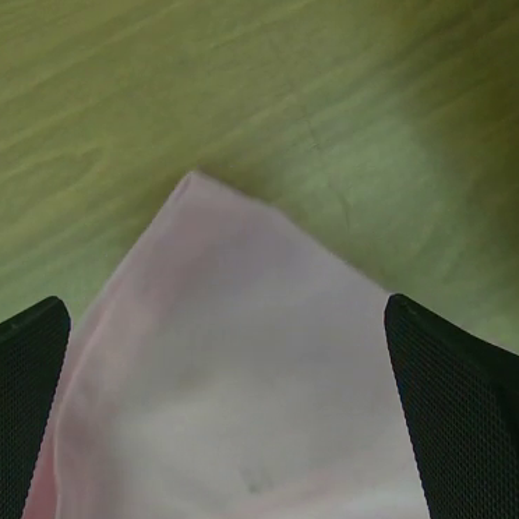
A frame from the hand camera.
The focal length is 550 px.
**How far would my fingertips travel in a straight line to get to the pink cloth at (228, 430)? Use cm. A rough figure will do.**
7 centimetres

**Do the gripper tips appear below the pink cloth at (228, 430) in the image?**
no

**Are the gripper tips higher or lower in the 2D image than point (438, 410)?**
higher

